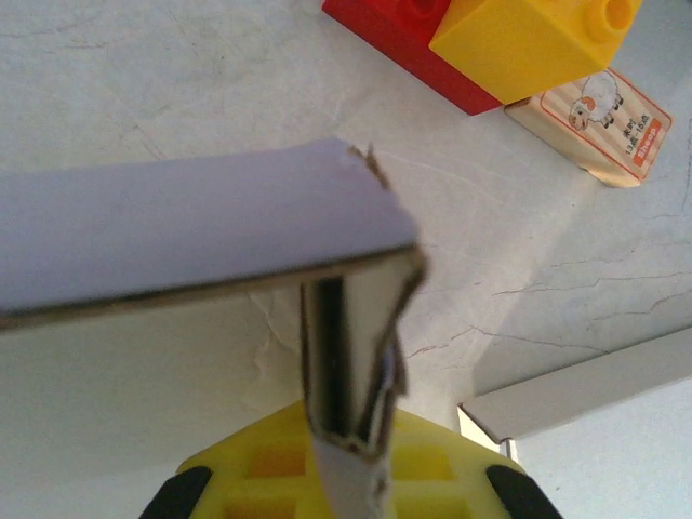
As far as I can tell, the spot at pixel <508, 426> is 14.6cm from the camera.
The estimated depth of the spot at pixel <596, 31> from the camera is 9.5cm.
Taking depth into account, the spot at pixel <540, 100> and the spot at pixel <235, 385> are 14.2cm apart.
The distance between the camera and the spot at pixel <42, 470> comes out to 13.1cm.
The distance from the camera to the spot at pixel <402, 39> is 12.8cm.
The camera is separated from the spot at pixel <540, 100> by 14.4cm.
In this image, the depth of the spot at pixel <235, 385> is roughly 14.4cm.
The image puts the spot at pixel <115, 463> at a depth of 13.7cm.
